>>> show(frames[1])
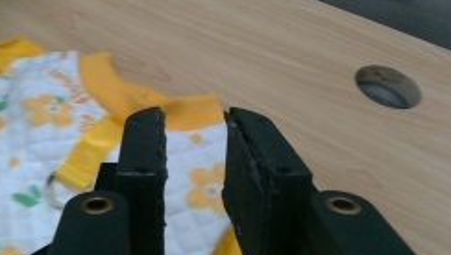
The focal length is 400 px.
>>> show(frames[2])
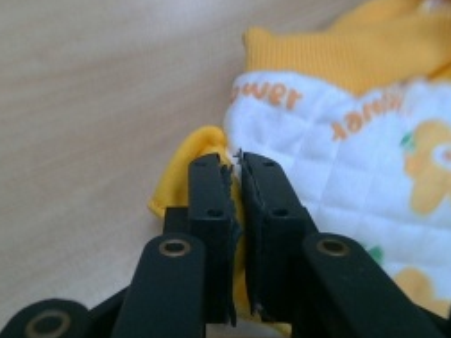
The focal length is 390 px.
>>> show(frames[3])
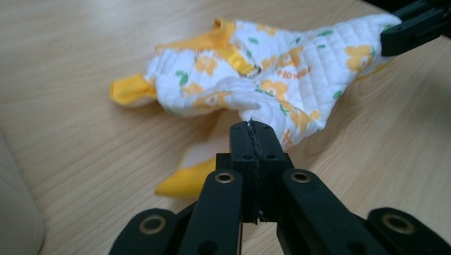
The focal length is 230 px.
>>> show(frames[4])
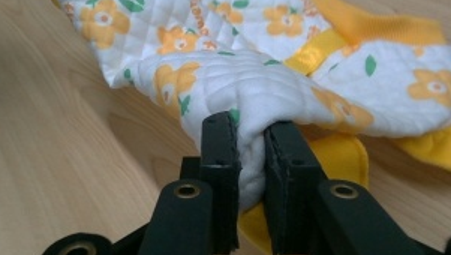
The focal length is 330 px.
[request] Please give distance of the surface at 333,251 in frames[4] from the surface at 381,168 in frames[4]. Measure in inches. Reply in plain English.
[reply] 5.4 inches or so.
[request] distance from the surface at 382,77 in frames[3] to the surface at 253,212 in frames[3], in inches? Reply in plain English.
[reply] Around 12.0 inches.
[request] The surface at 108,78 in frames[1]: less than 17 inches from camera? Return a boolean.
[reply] True
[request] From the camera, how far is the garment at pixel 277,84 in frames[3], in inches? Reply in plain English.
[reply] Maybe 7.2 inches.
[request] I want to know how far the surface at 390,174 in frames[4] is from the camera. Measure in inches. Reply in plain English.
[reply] Around 7.2 inches.
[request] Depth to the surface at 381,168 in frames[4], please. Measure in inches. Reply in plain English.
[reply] Its depth is about 7.3 inches.
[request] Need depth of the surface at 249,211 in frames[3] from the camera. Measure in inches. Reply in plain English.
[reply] Estimated at 3.1 inches.
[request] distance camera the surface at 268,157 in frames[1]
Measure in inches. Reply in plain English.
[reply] 3.2 inches, roughly.
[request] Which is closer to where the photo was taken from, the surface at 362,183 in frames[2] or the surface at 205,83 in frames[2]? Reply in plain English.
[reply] Pretty sure it's the surface at 362,183 in frames[2].
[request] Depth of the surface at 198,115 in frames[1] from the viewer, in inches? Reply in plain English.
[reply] I'd say 10.2 inches.
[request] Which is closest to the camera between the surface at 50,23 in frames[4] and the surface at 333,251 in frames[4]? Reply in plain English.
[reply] The surface at 333,251 in frames[4] is closer to the camera.
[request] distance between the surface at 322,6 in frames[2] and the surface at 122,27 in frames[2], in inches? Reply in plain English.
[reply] Looks like 3.4 inches.
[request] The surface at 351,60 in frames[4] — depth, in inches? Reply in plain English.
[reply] About 7.6 inches.
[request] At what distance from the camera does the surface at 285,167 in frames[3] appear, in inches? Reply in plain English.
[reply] The depth is 3.1 inches.
